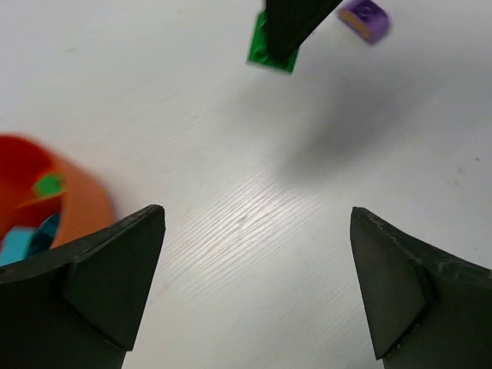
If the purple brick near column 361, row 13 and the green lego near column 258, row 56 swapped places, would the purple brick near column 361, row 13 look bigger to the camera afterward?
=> yes
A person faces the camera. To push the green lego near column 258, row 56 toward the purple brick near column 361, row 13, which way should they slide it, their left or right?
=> left
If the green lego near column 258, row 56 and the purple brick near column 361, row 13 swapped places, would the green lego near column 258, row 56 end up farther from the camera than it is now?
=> yes
